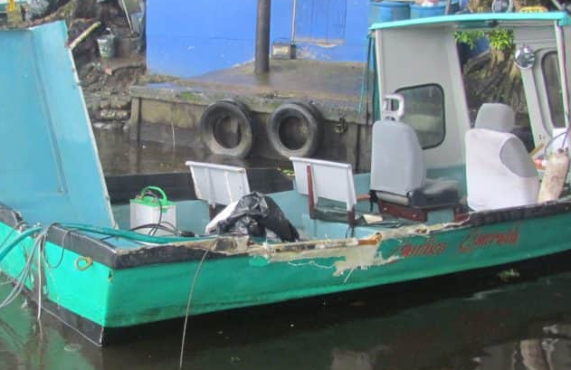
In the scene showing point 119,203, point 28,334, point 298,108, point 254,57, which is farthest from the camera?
point 254,57

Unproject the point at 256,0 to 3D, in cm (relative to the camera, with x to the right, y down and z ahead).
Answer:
(-49, -310, 1359)

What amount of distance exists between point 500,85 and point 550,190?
405 centimetres

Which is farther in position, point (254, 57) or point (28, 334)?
point (254, 57)

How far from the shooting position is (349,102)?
10.9 meters

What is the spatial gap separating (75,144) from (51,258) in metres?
1.14

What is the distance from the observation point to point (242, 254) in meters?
5.21

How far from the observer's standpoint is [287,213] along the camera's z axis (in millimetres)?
6981

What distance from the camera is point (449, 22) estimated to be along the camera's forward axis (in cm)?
706

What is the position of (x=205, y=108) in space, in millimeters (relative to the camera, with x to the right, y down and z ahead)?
(-1166, -1126, 11892)

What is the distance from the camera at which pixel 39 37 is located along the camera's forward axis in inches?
244

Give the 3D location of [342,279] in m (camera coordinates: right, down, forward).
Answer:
(0.40, 0.66, 5.79)

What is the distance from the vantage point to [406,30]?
770 centimetres

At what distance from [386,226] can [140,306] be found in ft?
7.82

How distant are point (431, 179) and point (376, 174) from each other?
0.65 metres

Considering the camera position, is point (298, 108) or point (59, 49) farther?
point (298, 108)

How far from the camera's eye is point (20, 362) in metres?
5.18

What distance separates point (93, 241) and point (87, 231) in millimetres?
398

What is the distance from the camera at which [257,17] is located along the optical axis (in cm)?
1278

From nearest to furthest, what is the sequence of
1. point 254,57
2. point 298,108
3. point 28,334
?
point 28,334 < point 298,108 < point 254,57

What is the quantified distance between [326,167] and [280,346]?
1728 mm

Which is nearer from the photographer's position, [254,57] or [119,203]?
[119,203]

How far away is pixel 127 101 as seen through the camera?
13523mm
